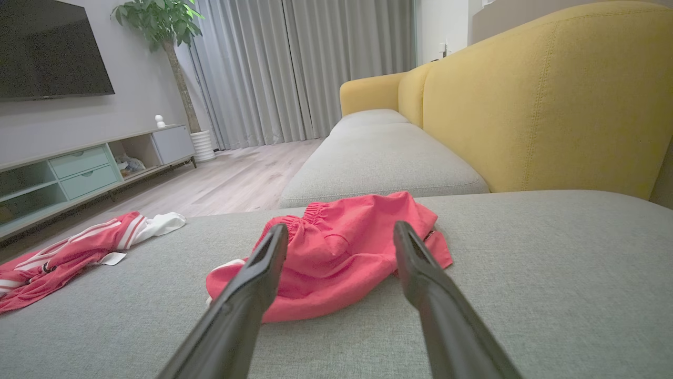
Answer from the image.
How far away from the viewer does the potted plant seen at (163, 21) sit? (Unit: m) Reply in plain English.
It's roughly 2.61 m from the lens.

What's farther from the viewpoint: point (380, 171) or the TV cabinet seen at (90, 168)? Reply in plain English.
Farther: the TV cabinet seen at (90, 168)

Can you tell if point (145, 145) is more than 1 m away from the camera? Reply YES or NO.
YES.

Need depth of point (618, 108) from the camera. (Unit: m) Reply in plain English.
0.46 m from the camera.

